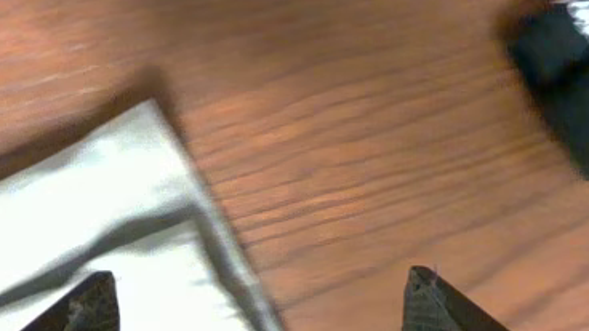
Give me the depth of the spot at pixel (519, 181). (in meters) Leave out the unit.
0.234

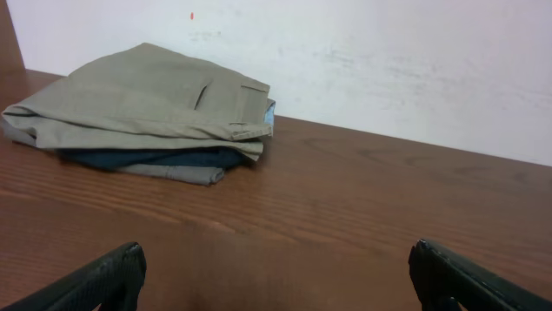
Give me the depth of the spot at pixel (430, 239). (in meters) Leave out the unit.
0.367

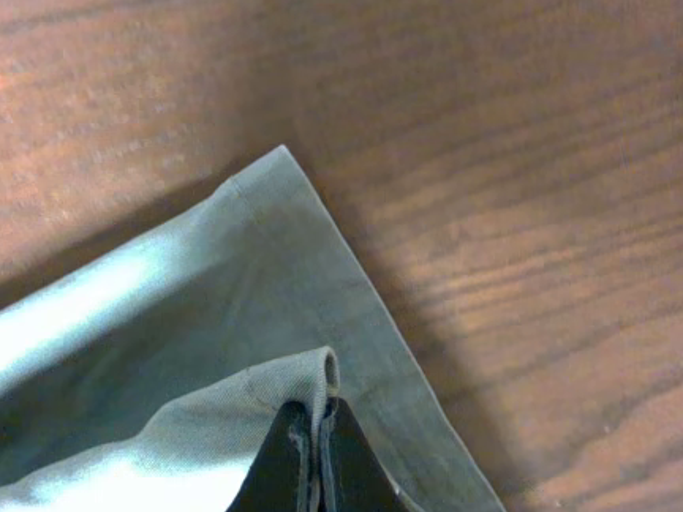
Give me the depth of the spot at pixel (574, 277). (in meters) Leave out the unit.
0.170

